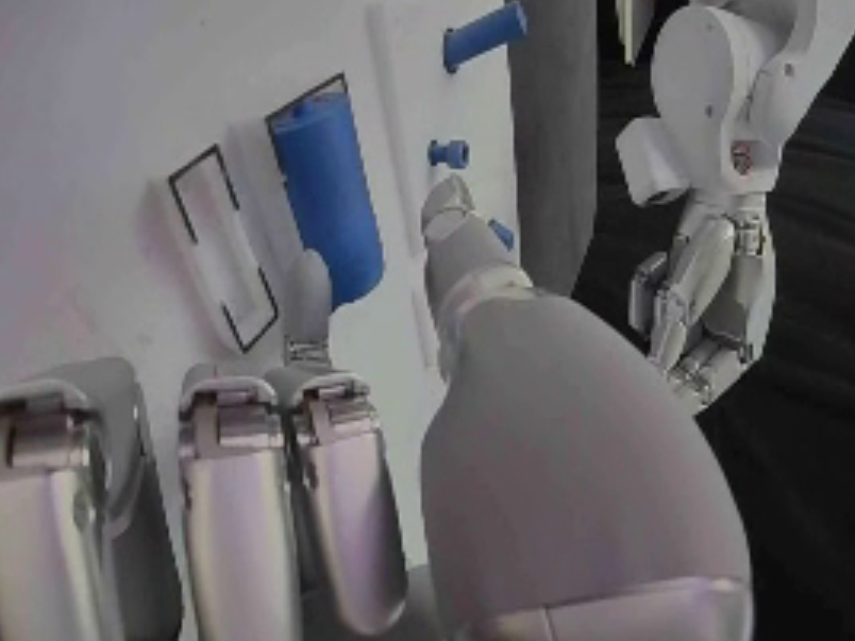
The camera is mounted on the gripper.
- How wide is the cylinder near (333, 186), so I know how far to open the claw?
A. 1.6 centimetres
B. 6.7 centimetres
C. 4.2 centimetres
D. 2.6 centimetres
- D
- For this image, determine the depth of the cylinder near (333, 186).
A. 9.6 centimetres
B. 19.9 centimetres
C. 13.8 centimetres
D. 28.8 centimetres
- C
